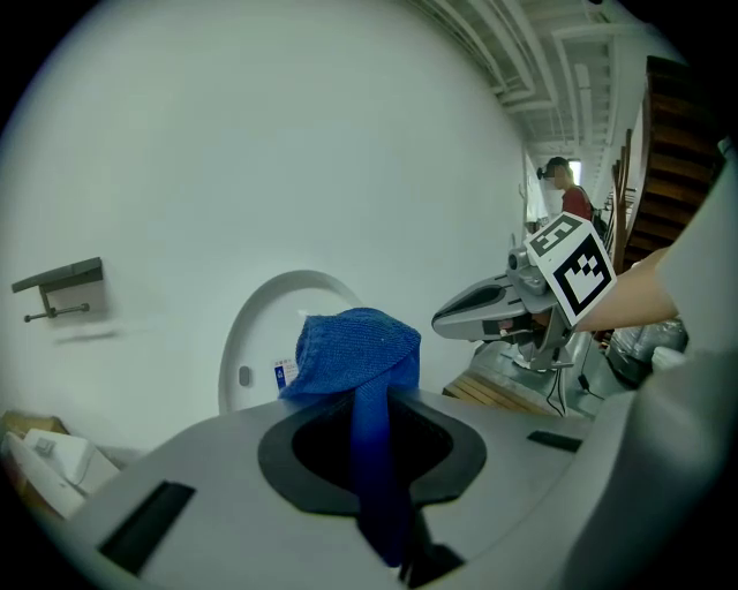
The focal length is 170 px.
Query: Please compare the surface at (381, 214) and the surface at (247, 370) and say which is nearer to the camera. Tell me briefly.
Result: It looks like the surface at (247, 370) is nearer.
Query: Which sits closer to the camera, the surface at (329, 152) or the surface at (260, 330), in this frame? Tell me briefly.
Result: The surface at (260, 330), it seems.
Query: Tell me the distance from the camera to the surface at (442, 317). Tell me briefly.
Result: The surface at (442, 317) sits about 19.5 centimetres away.
